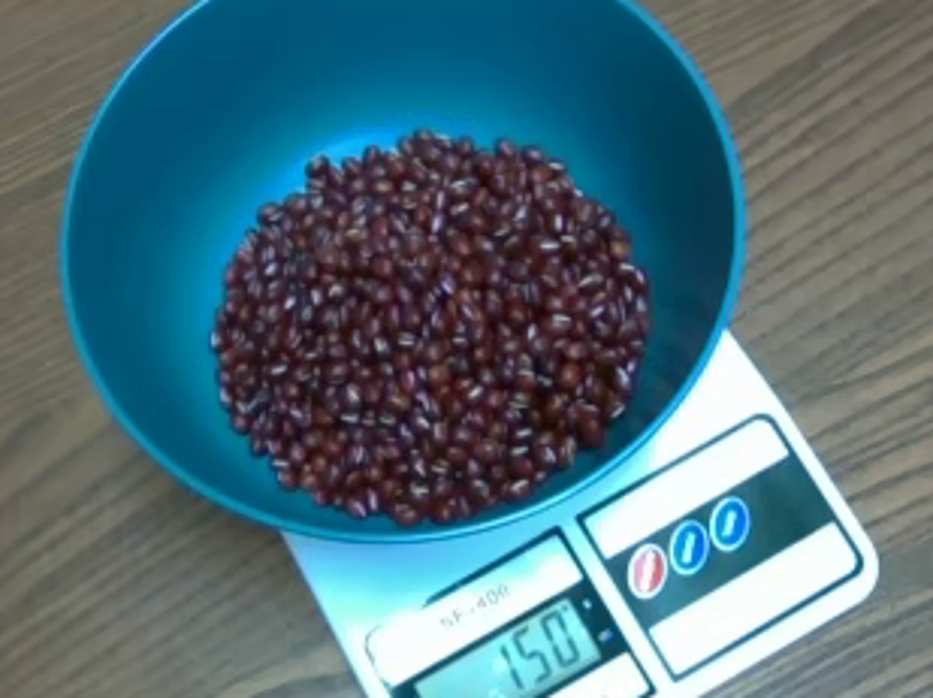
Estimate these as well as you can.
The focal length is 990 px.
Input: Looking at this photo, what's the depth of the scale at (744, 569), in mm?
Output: 290mm
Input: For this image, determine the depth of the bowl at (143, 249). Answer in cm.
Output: 27.7cm
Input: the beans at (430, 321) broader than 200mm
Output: no
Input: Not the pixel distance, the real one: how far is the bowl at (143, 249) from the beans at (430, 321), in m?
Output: 0.084m
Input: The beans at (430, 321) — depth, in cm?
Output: 27.9cm
